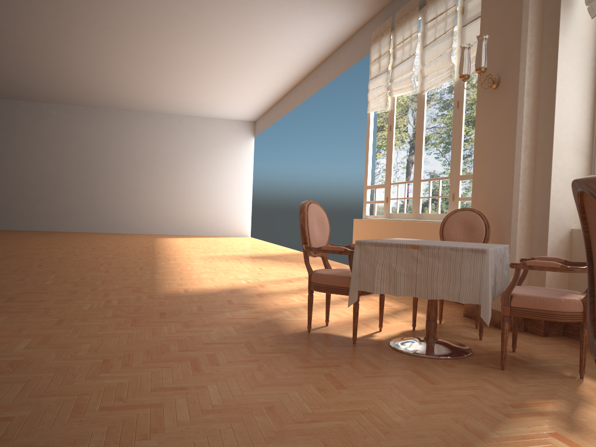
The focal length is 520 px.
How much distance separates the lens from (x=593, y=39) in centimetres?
380

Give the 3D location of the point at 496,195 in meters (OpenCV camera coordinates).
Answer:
(1.58, -0.27, 4.10)

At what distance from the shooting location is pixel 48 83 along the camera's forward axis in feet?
44.3

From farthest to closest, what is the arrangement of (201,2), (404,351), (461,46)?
(201,2), (461,46), (404,351)

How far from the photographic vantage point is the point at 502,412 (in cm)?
223

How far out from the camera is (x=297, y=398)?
2.30 m

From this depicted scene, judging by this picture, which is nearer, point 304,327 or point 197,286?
point 304,327

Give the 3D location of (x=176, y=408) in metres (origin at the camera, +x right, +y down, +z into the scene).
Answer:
(-0.50, 0.74, 2.13)

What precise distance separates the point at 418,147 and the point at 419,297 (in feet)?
12.5

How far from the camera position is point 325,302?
16.0 feet

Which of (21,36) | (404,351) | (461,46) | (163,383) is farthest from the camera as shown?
(21,36)

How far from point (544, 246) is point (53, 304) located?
3.89 metres

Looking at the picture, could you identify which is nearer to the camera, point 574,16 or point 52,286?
point 574,16

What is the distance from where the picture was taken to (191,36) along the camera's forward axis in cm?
944

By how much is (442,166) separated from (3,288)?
15.5ft

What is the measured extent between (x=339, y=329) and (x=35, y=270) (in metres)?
4.45

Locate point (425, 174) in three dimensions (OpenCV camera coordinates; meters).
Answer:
(1.54, -0.67, 6.22)

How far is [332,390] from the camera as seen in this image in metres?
2.43

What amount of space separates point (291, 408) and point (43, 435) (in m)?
0.94

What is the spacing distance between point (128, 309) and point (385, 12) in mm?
5904

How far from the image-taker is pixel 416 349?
3.16 metres

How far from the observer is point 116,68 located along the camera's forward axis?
38.8 feet

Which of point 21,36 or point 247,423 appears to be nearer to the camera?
point 247,423
